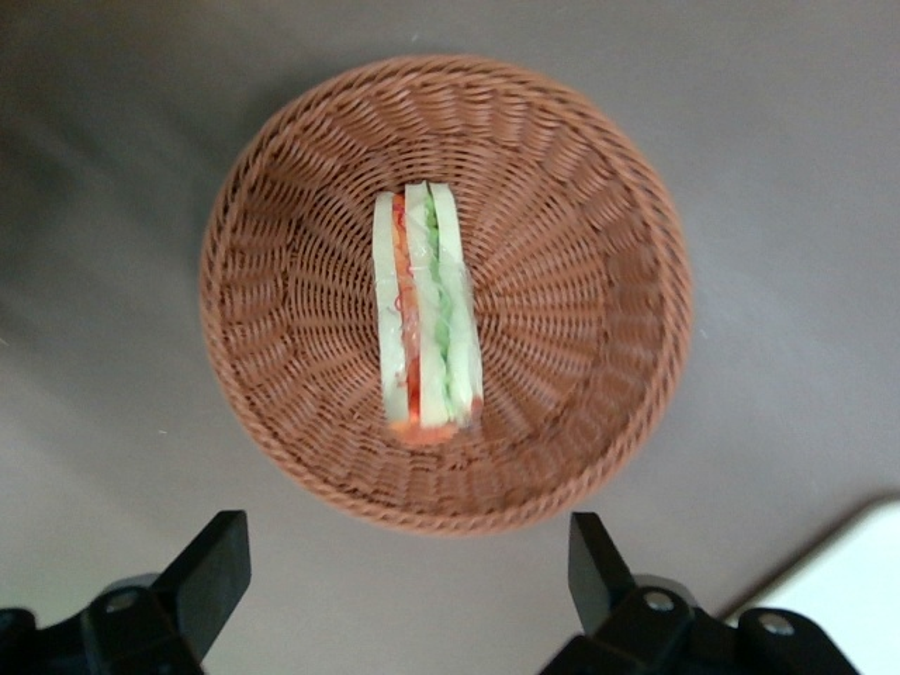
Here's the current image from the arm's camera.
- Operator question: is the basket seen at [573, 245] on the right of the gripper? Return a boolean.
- true
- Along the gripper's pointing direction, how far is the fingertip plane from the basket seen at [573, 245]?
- 20.0cm
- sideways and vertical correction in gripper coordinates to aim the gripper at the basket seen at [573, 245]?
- 8.9cm to the right / 8.4cm up
